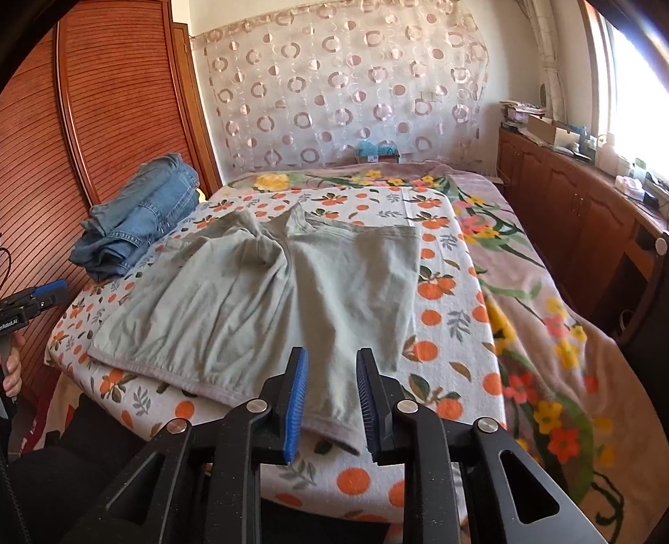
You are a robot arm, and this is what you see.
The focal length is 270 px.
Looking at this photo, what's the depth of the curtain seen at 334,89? roughly 1.71 metres
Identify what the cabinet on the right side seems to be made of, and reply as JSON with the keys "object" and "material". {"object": "cabinet", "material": "wood"}
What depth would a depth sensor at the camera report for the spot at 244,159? roughly 2.17 metres
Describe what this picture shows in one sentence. A gripper with blue-edged fingers faces a light grey-green garment spread on an orange-patterned cloth, with folded denim beside it and a floral bedspread around it in a room with wooden furniture.
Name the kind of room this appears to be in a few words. a bedroom
